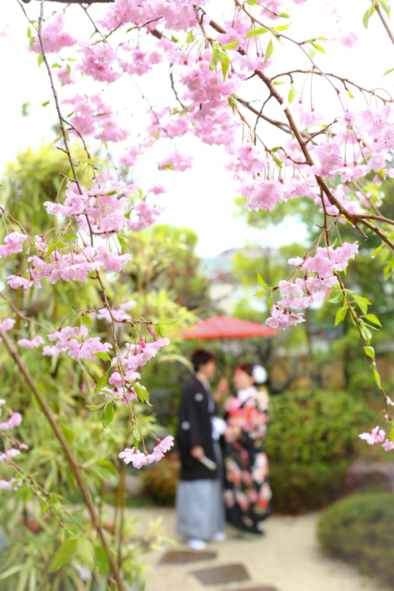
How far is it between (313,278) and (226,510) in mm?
3367

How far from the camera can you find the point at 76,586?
203 cm

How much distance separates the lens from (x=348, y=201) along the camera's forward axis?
133 cm

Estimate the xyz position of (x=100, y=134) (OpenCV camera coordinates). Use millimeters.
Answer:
(-227, -380, 1170)

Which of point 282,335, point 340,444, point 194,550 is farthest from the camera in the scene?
point 282,335

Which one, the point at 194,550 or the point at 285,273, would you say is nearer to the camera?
the point at 194,550

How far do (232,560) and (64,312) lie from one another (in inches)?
78.3

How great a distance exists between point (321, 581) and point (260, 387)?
242 centimetres

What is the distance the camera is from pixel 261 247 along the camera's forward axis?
636 cm

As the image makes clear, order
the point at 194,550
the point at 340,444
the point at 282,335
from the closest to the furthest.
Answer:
1. the point at 194,550
2. the point at 340,444
3. the point at 282,335

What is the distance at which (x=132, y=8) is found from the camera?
86 centimetres

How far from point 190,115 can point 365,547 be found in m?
2.71

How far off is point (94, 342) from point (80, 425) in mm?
1494

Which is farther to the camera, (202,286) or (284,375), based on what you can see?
(284,375)

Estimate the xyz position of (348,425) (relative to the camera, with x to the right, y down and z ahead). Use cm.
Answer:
(130, 112, 428)

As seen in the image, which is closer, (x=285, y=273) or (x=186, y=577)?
(x=186, y=577)

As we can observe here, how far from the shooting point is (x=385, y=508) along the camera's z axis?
277cm

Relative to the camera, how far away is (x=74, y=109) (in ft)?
3.66

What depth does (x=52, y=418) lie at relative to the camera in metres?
0.80

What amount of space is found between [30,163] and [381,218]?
170 centimetres

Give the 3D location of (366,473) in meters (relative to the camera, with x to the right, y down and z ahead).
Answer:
(1.27, 1.33, 3.72)

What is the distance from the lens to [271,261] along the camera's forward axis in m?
6.38

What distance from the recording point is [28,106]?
3.32 m
